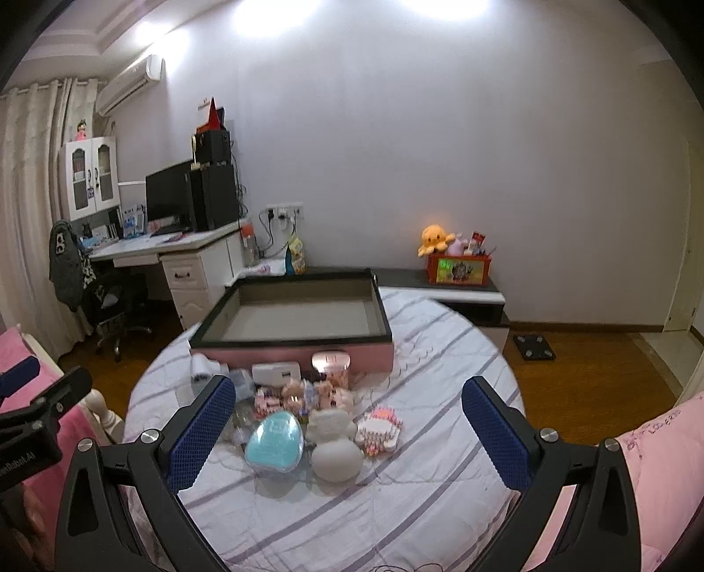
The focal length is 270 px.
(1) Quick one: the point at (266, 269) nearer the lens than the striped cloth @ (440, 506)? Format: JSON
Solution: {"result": false}
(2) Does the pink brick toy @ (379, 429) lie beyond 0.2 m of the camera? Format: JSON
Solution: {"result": true}
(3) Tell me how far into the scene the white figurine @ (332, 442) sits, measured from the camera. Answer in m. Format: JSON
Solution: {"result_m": 0.22}
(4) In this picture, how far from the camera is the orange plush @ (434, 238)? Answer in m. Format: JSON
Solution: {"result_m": 1.28}
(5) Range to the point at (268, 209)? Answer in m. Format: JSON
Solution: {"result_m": 1.53}
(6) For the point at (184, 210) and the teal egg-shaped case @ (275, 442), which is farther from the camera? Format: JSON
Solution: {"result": "point at (184, 210)"}
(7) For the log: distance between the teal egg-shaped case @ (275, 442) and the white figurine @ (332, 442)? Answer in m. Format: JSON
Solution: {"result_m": 0.05}
